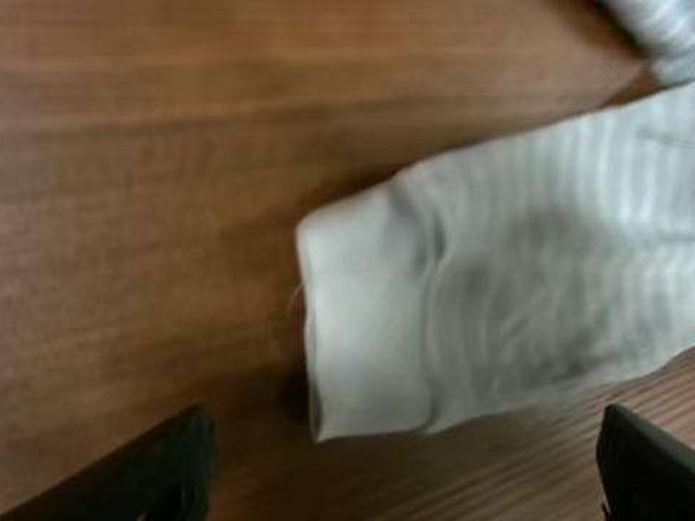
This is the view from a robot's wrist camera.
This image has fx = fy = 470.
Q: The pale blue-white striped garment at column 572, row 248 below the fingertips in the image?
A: no
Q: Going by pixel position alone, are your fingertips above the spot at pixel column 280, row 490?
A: yes
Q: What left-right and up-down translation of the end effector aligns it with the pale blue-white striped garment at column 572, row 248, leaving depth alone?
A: right 6 cm, up 0 cm
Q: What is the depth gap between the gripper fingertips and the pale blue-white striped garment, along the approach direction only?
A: 8 cm
